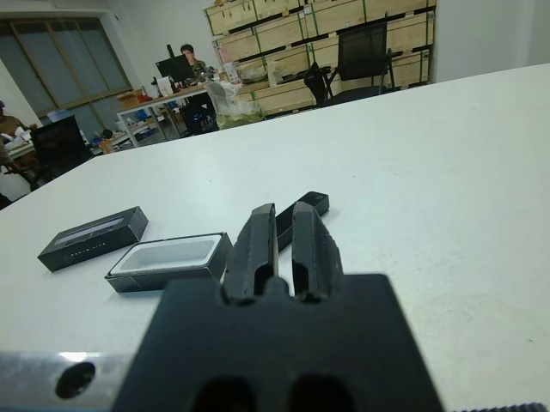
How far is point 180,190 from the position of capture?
430mm

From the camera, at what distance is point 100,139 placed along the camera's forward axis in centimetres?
381.4

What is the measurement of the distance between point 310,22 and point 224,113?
1211 mm

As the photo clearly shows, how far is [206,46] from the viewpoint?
3579 millimetres

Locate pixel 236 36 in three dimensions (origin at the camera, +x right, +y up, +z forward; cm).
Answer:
(-54.0, 211.0, 291.3)

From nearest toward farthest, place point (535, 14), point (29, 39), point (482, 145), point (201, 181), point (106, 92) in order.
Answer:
point (482, 145) < point (201, 181) < point (535, 14) < point (29, 39) < point (106, 92)

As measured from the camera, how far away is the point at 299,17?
2537 mm

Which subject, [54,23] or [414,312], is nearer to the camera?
[414,312]

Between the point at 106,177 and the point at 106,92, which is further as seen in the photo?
the point at 106,92

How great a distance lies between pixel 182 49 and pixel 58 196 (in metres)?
3.76

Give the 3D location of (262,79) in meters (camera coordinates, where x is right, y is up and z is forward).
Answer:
(-0.256, 1.689, 3.053)

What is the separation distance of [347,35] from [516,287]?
8.838 ft

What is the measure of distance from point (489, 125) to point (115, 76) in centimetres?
570.2

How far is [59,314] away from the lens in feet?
0.77

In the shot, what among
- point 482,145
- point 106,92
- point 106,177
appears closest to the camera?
point 482,145

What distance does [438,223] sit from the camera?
21.7 centimetres

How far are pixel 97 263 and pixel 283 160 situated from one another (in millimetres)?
297

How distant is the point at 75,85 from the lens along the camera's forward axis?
377.2 cm

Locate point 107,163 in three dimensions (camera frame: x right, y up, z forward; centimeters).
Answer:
(-51.5, 16.6, 74.3)

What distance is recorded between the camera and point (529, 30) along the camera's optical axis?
197.4 centimetres

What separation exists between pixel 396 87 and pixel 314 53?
87.3 centimetres

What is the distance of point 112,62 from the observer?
4356mm
